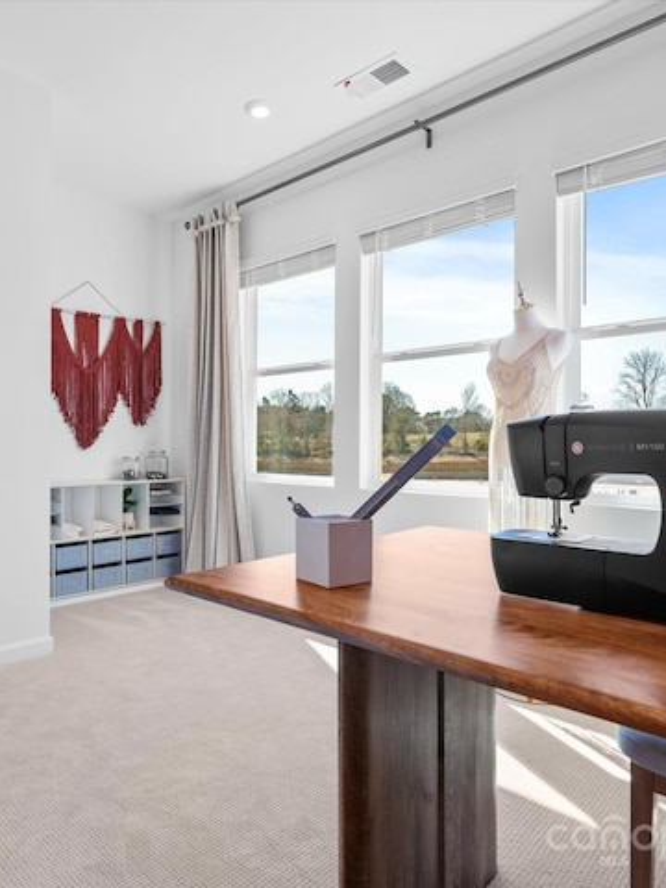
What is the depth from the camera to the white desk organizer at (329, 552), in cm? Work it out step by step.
Edges: (295, 552), (373, 552)
Actual size parallel to the image plane ≈ 13.9 cm
Apparent size = 373 - 295 = 78 px
Focal length ≈ 630 px
Depth = focal length · actual size / apparent size = 630 · 13.9 / 78 = 112.3 cm
